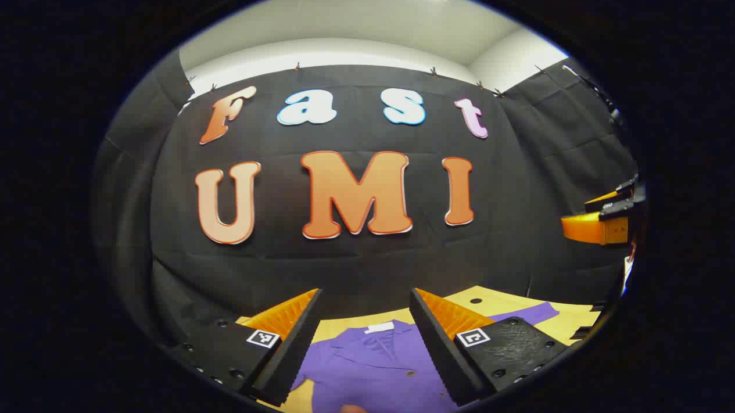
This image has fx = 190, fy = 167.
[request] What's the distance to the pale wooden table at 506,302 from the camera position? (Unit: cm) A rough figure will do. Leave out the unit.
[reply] 49
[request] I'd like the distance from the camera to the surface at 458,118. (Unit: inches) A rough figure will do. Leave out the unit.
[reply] 32
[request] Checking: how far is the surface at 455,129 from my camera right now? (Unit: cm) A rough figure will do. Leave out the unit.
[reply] 78
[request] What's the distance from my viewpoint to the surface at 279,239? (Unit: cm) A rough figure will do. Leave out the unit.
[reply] 60
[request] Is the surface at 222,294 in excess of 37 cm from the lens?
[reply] Yes.
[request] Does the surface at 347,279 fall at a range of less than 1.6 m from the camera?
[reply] Yes.
